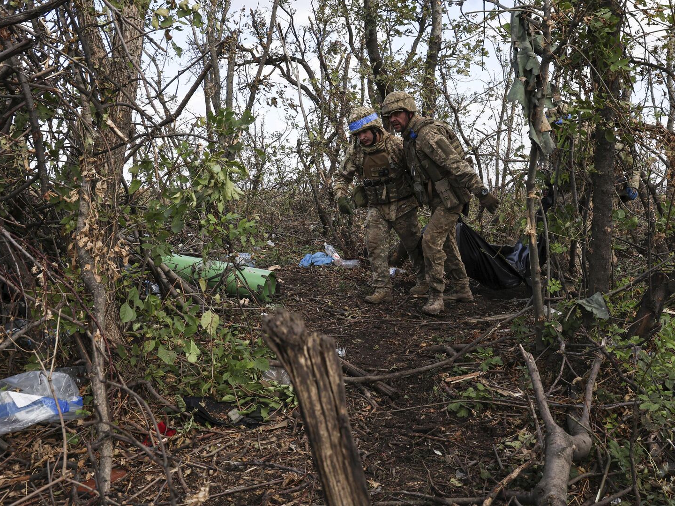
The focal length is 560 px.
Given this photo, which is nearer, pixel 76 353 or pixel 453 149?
pixel 76 353

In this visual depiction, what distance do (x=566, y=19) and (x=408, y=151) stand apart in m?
2.65

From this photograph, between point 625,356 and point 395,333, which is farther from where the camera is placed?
point 395,333

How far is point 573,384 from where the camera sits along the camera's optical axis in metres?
3.04

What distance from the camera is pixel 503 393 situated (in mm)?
3272

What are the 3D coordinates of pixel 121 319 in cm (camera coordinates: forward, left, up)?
(304, 114, -35)

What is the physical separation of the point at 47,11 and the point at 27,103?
2.19 ft

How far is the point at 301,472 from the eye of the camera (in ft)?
9.17

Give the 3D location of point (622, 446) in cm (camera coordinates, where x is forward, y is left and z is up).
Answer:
(259, -135, -92)

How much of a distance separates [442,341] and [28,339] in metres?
2.84

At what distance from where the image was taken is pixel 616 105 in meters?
2.86

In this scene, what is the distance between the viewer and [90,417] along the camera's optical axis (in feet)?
10.2

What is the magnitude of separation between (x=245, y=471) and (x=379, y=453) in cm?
71

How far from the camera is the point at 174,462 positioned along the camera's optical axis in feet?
9.09

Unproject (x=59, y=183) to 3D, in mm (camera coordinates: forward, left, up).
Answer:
(3167, 1516, 379)

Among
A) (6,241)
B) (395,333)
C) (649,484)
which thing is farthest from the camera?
(395,333)

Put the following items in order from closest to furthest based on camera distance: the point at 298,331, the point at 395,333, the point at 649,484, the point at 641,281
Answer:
the point at 298,331
the point at 649,484
the point at 641,281
the point at 395,333

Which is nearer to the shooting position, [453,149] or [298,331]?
[298,331]

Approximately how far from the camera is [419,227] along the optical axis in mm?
5813

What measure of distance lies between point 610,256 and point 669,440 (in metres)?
1.13

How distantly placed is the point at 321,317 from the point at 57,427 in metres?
2.60

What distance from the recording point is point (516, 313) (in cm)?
458

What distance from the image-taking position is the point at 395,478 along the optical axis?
2779mm
